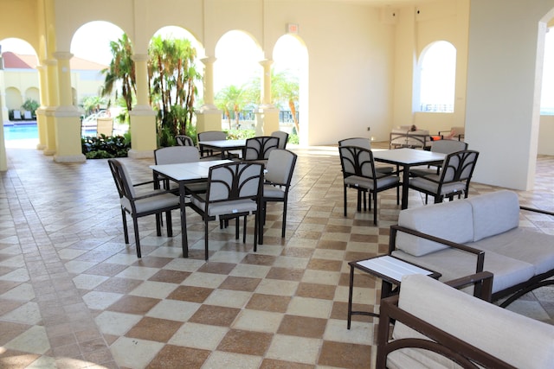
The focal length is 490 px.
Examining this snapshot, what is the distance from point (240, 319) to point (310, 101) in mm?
11288

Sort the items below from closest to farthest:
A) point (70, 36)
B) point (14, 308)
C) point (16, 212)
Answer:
point (14, 308)
point (16, 212)
point (70, 36)

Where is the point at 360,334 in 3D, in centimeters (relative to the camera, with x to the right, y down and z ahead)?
(50, 89, 295)

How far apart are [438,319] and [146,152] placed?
10.2m

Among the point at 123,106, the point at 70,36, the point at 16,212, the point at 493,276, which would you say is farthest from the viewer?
the point at 123,106

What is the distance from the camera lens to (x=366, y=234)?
197 inches

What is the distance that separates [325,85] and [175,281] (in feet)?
36.5

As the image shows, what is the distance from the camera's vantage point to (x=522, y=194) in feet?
23.4

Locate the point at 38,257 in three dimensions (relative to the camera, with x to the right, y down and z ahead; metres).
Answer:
(-2.11, 0.64, 4.36)

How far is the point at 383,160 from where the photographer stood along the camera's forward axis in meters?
5.48

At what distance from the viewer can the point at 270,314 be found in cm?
322

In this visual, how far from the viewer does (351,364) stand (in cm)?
262

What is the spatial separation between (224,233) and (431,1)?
11.4 meters

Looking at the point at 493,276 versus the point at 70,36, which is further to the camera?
the point at 70,36

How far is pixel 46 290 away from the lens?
3.62 metres

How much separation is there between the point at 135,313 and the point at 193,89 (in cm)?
1086

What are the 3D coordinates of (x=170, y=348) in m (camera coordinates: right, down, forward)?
(-0.60, 0.93, 2.78)

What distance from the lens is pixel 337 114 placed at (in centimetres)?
1448

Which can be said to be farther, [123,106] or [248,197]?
[123,106]

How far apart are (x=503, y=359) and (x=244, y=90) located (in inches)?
678

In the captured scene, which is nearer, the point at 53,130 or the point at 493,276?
the point at 493,276

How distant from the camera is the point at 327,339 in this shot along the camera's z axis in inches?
113

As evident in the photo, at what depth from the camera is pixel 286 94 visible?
56.7 ft
